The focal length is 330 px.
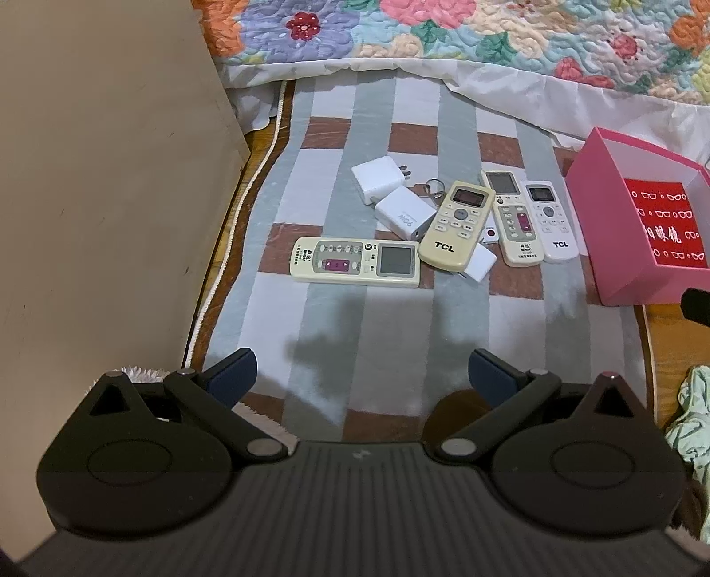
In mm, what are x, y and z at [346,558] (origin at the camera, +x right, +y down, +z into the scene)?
(-2, 38, 33)

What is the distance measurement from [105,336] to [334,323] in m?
0.226

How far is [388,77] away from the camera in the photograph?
1.508 ft

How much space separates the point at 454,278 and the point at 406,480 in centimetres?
32.6

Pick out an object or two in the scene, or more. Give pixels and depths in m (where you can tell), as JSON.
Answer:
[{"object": "checked mat", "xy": [355, 337], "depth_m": 0.335}, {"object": "slant", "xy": [457, 224], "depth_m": 0.346}, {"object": "key ring", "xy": [433, 185]}, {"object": "pale cloth", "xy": [692, 422]}, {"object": "beige cabinet panel", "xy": [102, 200], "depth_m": 0.202}]

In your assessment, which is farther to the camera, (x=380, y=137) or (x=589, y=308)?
(x=380, y=137)

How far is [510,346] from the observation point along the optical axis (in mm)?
321

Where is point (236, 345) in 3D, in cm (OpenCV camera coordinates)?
(-13.2, 7.7, 33.8)

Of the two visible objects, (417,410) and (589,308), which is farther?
(589,308)

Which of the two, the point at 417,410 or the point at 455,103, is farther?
the point at 455,103

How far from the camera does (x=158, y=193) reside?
0.276m

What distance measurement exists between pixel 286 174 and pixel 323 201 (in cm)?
7.8

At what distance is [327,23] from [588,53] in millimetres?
383

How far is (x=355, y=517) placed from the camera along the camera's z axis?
40 millimetres

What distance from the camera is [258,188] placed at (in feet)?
1.430

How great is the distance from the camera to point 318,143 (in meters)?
0.467

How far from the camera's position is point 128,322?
0.242 meters

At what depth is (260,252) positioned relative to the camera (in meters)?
0.389
